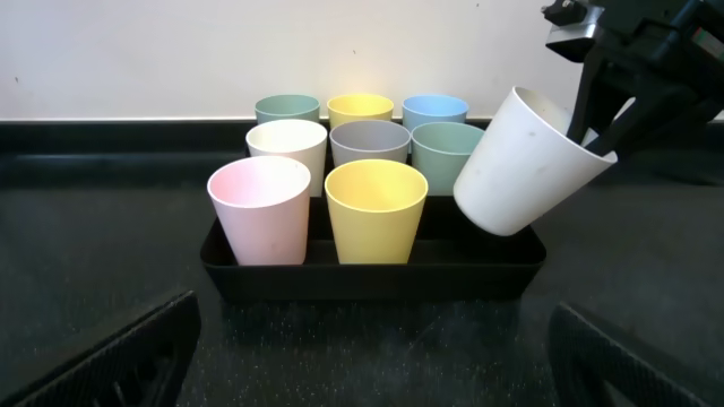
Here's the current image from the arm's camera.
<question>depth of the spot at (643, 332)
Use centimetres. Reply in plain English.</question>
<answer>Close to 26.5 cm.</answer>
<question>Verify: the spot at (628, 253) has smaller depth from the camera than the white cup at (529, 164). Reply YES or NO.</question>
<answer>NO</answer>
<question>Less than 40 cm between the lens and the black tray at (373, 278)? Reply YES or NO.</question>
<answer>YES</answer>
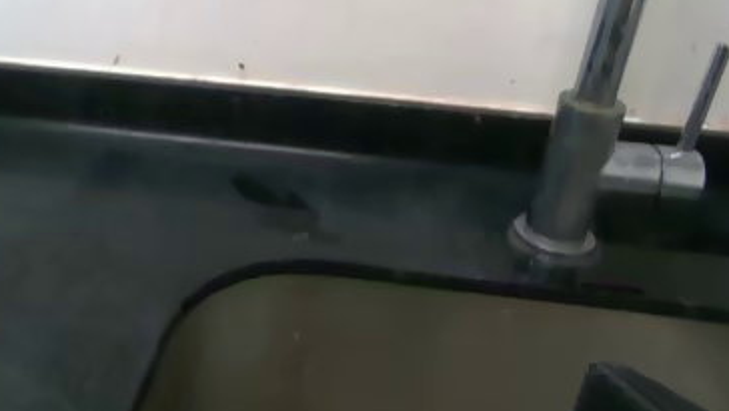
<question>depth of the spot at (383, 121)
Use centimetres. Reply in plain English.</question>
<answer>Close to 50.3 cm.</answer>
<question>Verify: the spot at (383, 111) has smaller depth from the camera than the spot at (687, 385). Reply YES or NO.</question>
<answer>NO</answer>
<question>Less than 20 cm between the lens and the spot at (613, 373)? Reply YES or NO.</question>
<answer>YES</answer>
